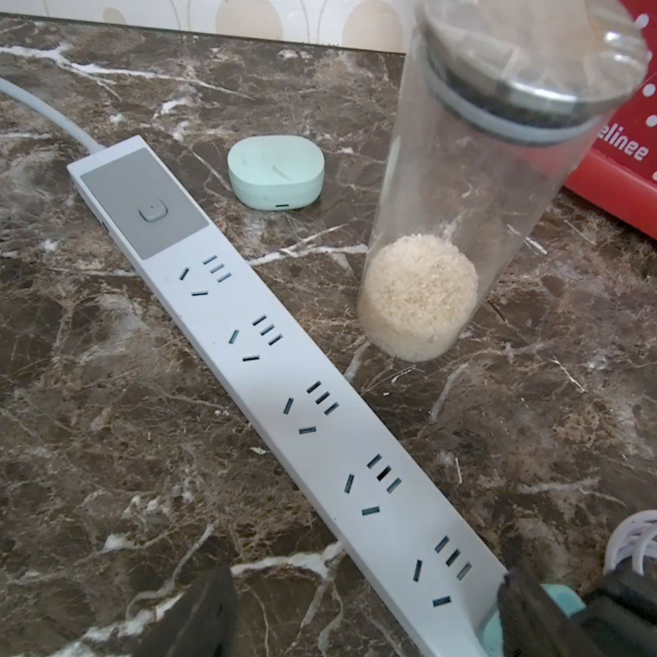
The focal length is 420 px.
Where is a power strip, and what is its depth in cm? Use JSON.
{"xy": [412, 543], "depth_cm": 17.3}
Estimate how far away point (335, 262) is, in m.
0.26
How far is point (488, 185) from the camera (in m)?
0.13
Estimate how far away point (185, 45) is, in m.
0.33
